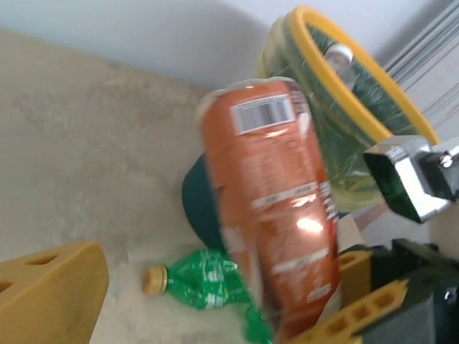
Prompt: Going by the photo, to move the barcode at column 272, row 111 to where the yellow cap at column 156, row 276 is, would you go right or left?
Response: Left.

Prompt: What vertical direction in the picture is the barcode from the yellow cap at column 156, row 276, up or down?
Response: Up.

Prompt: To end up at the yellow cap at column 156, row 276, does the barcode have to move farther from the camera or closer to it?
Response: Farther.

